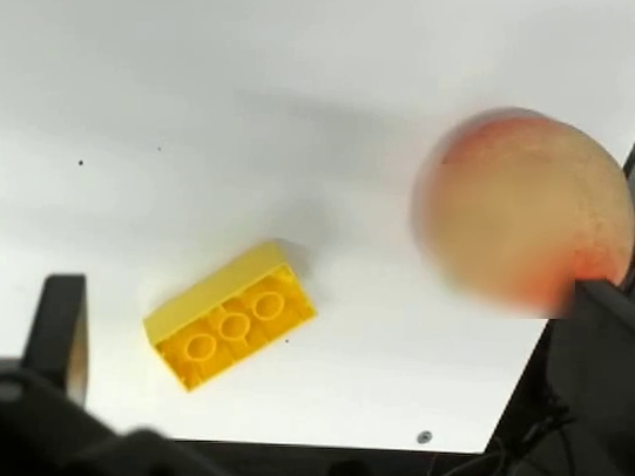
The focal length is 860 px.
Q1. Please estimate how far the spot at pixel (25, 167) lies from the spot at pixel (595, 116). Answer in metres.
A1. 0.237m

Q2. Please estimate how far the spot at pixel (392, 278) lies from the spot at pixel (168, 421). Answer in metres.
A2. 0.121m

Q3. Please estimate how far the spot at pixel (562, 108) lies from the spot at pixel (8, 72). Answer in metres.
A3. 0.225m

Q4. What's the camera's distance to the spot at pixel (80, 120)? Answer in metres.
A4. 0.311m

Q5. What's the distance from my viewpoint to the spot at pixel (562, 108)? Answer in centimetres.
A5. 38.1cm

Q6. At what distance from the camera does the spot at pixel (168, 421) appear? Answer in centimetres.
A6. 39.1cm

